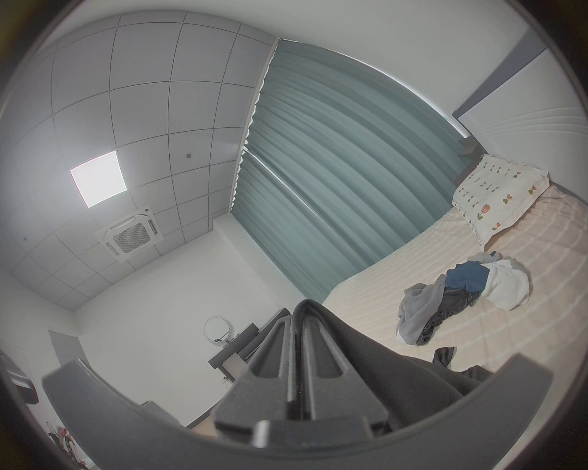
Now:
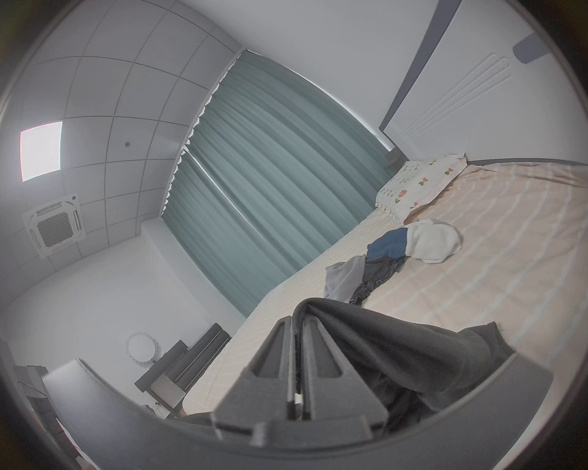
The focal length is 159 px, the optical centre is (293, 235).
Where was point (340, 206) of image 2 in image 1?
[413, 199]
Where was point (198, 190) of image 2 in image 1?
[264, 187]
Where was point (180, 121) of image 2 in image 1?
[234, 124]
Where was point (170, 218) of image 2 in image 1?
[239, 213]
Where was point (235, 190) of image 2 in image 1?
[300, 185]
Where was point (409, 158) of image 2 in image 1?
[488, 151]
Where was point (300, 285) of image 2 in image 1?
[372, 286]
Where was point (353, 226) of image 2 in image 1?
[427, 224]
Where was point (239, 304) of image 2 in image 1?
[306, 291]
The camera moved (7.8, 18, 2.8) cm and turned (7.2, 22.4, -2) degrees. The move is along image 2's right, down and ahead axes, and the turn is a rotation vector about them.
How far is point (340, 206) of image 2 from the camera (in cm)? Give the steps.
In image 1: (413, 199)
Lens distortion: too large to triangulate
Depth ≈ 160.7 cm
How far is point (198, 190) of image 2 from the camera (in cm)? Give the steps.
In image 1: (264, 187)
Lens distortion: too large to triangulate
Depth ≈ 216.9 cm
